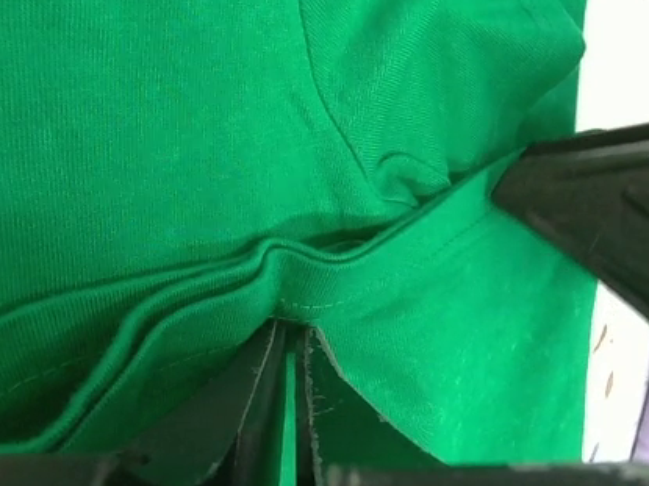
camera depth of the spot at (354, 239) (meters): 0.149
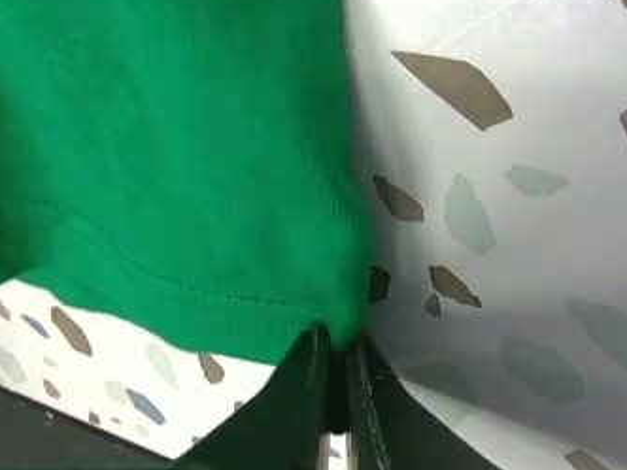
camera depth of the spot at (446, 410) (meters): 0.146
